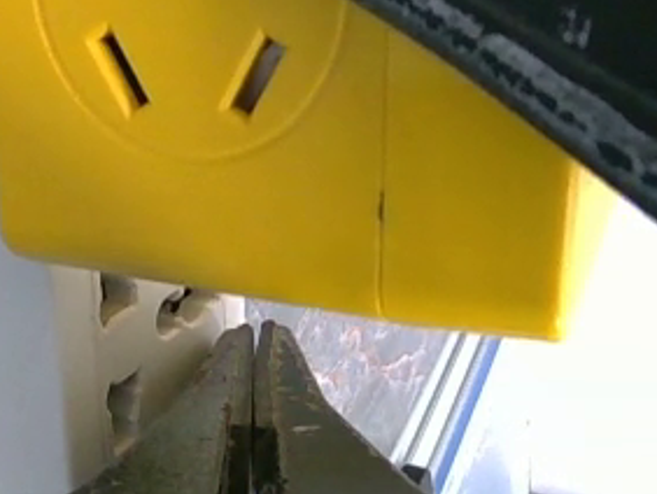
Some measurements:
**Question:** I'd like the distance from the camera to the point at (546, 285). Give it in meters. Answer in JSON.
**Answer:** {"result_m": 0.077}

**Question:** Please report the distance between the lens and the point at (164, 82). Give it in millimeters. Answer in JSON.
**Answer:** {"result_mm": 83}

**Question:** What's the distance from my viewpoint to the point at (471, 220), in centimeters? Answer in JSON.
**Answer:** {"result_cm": 7.7}

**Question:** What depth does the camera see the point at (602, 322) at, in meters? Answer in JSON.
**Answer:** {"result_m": 0.567}

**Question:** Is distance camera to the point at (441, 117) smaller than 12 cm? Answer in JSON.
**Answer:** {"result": true}

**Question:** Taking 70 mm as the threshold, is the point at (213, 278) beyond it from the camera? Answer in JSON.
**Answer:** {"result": true}

